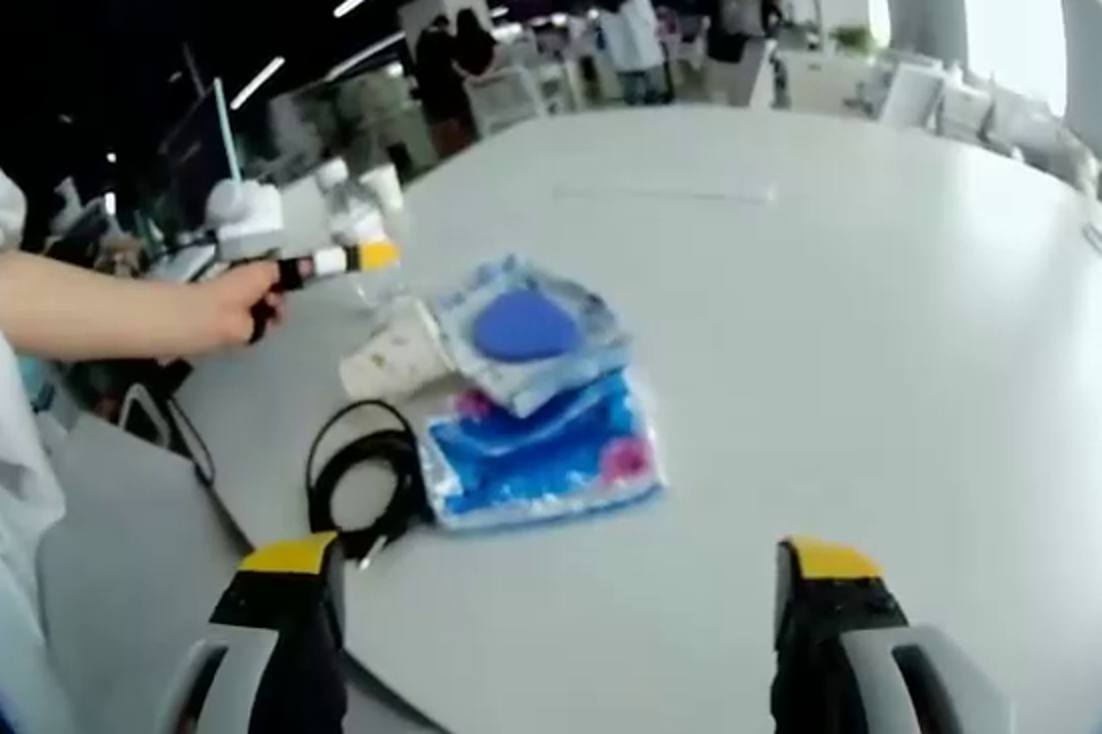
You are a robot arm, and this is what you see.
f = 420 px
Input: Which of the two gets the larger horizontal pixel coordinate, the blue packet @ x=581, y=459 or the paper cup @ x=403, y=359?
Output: the blue packet
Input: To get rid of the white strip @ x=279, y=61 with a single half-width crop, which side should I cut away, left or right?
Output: left
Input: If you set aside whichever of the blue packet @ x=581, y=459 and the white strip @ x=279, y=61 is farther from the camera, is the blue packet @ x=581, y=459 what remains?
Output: yes
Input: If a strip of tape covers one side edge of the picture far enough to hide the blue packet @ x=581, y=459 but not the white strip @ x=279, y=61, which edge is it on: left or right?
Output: right
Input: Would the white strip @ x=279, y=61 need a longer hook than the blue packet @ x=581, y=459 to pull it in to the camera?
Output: yes
